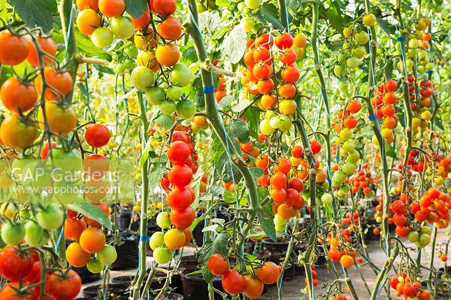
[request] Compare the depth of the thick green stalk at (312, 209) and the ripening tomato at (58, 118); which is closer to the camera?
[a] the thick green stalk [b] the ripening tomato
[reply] b
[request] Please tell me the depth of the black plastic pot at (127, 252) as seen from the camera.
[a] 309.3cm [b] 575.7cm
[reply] a
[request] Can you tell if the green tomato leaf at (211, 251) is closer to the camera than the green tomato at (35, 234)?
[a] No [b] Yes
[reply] a
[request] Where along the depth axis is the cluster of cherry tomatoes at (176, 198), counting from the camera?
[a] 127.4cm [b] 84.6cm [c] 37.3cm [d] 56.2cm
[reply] b
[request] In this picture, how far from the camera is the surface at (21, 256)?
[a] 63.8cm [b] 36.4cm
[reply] a
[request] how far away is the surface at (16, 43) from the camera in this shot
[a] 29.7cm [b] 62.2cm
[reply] b
